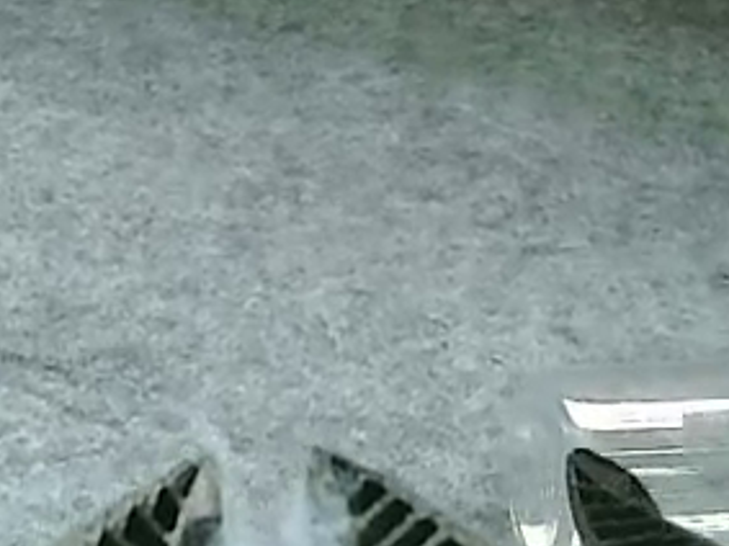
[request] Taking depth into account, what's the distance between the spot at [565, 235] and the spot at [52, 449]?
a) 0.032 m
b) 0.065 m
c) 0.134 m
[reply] c
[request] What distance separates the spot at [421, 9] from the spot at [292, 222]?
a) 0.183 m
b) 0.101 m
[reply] b
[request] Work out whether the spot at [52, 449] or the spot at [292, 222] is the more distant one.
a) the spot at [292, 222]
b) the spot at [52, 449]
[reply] a
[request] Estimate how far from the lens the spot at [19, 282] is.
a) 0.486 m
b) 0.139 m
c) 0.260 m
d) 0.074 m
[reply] c
